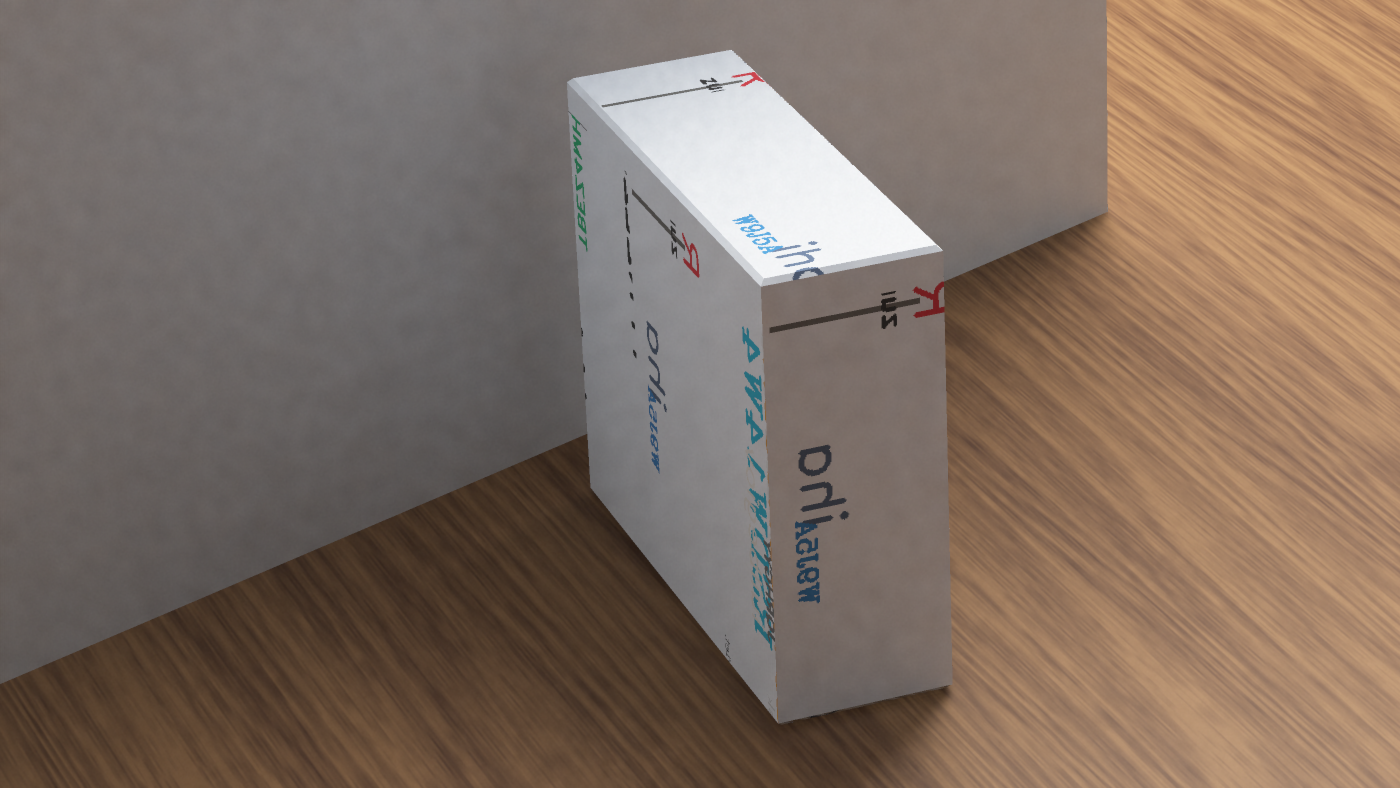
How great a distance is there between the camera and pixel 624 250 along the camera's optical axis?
73.5 centimetres

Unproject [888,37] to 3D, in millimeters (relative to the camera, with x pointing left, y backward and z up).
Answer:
(-32, -817, 60)

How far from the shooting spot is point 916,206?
2.738 ft

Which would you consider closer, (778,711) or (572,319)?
(778,711)

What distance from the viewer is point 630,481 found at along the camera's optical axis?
0.756m

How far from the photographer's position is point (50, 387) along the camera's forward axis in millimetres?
719

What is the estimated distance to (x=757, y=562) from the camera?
2.304 ft

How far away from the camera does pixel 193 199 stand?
28.58 inches

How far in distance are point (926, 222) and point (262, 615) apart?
0.507ft

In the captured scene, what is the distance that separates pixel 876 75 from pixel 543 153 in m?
0.073

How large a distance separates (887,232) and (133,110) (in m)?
0.115

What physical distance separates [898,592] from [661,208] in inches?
2.63

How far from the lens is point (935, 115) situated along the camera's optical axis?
2.725ft

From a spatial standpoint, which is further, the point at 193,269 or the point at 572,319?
the point at 572,319

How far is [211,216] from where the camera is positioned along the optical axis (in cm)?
72.9

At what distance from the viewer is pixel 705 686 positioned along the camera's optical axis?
2.363 ft

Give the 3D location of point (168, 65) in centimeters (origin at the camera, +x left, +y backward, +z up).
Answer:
(7.9, -71.5, 4.9)

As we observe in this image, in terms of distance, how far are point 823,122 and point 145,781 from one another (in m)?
0.181

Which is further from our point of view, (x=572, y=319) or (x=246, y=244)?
(x=572, y=319)

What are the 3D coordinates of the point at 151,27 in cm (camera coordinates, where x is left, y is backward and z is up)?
(8.1, -71.1, 5.4)

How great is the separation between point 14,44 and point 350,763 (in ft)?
0.377
